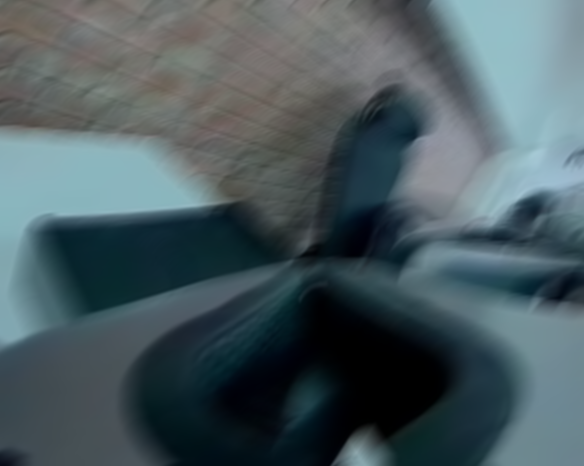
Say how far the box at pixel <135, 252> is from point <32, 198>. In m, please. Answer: The Euclidean distance from the box at pixel <135, 252> to point <32, 198> measures 0.168 metres.
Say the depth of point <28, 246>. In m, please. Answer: The z-distance from the camera to point <28, 246> is 0.211 metres.
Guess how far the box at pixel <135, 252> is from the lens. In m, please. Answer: Judging by eye, the box at pixel <135, 252> is 0.251 metres from the camera.
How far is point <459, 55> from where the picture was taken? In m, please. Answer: Relative to the camera, point <459, 55> sits at a depth of 0.993 metres.
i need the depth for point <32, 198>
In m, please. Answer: Relative to the camera, point <32, 198> sits at a depth of 0.299 metres.
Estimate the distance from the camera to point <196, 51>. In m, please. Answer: Looking through the camera, point <196, 51> is about 0.559 metres away.
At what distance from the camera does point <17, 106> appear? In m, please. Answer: Looking through the camera, point <17, 106> is about 0.441 metres away.
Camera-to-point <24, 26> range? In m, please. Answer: The picture puts point <24, 26> at a depth of 0.355 metres.
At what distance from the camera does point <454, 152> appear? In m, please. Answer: The z-distance from the camera to point <454, 152> is 1.891 metres.
